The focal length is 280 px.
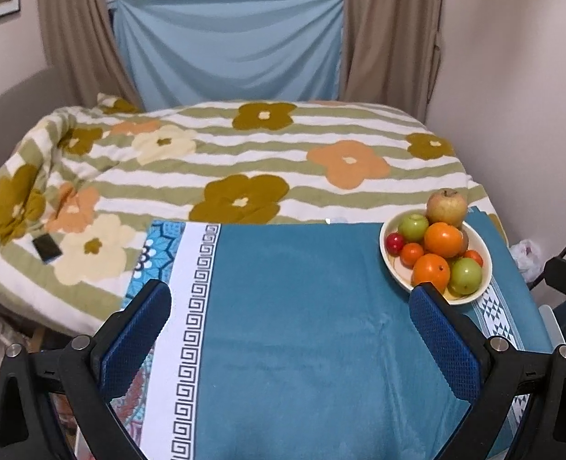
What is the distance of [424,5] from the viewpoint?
0.996m

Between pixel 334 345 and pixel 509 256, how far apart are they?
37.4 centimetres

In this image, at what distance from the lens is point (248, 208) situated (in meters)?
0.789

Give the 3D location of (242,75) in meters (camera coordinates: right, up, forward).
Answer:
(-0.240, 0.870, 1.427)

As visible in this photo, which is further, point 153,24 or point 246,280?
point 153,24

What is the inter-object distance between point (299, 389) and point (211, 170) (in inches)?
30.50

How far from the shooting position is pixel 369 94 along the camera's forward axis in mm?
1397

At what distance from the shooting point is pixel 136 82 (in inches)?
53.44

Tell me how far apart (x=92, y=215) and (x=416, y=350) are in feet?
3.022

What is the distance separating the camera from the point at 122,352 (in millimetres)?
72

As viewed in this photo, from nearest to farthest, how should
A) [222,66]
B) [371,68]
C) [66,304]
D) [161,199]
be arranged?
1. [66,304]
2. [161,199]
3. [371,68]
4. [222,66]

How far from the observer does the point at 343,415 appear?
268 mm

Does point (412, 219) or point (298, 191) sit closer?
point (412, 219)

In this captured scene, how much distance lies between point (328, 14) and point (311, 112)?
0.652 m

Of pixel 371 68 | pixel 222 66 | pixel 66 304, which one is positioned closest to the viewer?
pixel 66 304

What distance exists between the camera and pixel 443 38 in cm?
104.4

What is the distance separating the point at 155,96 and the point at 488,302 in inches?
70.78

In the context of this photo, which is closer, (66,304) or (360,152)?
(66,304)

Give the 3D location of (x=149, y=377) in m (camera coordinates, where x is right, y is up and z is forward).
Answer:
(-0.166, -0.189, 0.291)

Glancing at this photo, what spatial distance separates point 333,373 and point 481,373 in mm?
284

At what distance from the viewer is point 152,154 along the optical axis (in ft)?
3.154

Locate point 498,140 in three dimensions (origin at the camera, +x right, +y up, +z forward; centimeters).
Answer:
(88.6, 34.3, 86.9)

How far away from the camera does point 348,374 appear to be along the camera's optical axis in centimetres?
30.5
